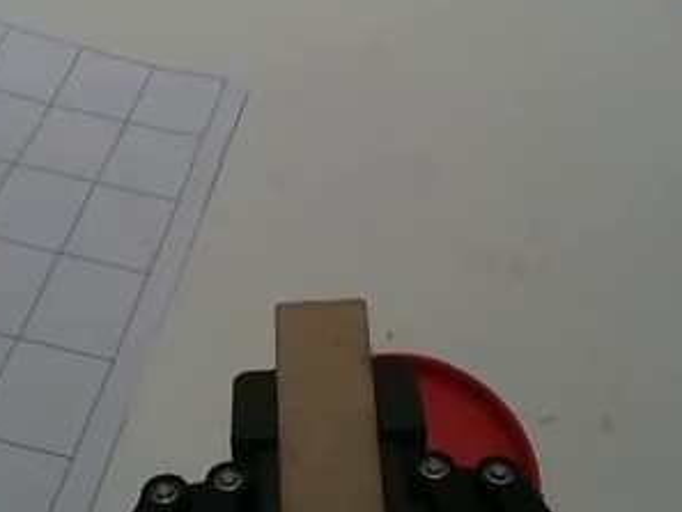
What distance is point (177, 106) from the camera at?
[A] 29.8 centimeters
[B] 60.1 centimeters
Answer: A
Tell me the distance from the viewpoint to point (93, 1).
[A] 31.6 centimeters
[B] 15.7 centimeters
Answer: A
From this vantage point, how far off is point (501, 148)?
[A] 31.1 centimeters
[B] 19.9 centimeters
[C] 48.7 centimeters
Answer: A
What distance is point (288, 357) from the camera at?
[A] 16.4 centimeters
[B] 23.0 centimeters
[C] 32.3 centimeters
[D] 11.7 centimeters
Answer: A
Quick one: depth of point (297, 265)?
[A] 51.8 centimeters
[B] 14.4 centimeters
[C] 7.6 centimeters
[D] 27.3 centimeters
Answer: D
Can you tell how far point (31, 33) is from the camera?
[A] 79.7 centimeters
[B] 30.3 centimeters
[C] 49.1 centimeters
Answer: B
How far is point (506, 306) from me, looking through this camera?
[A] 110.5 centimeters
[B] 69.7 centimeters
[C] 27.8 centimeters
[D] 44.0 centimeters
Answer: C
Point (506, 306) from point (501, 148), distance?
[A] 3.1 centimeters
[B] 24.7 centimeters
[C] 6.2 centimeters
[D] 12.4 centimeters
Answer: C
